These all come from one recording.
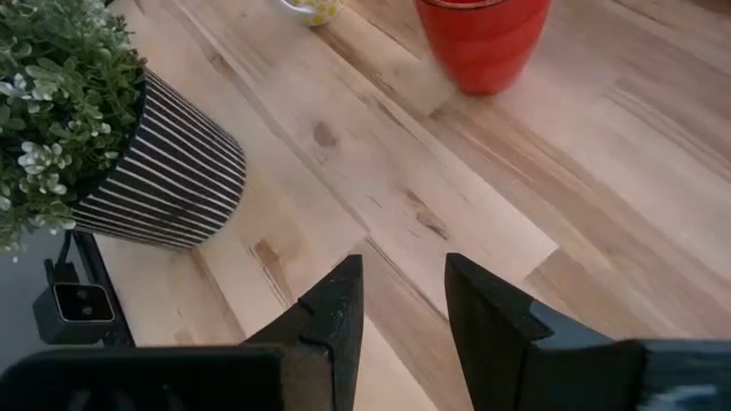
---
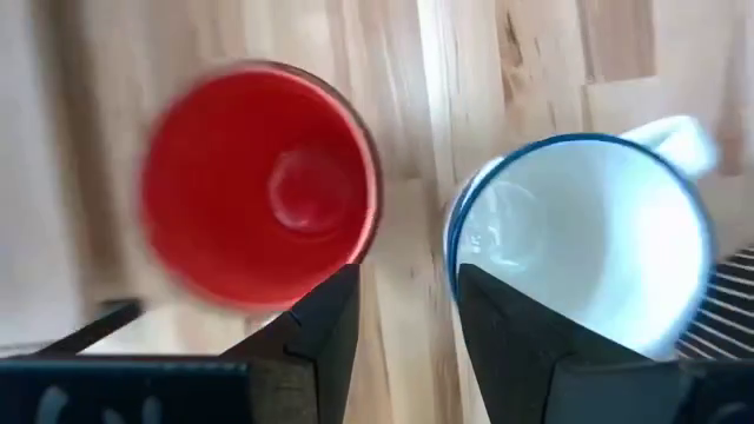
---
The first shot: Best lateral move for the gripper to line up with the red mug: right.
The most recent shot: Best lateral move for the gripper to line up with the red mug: left.
